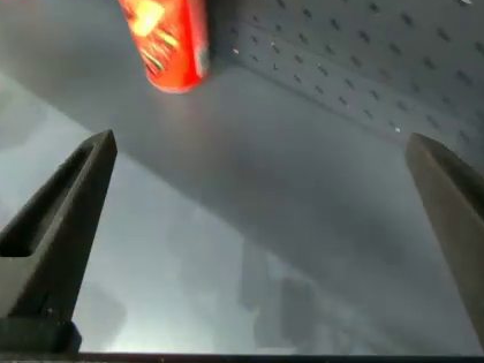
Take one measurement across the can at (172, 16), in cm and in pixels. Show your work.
Actual size ~ 6.9 cm
Edge pixels: (128, 22), (206, 12)
Apparent size = sqrt((206 - 128)**2 + (22 - 12)**2) = 79 px
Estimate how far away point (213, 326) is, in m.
0.277
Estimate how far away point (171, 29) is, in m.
0.331
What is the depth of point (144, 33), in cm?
33.8
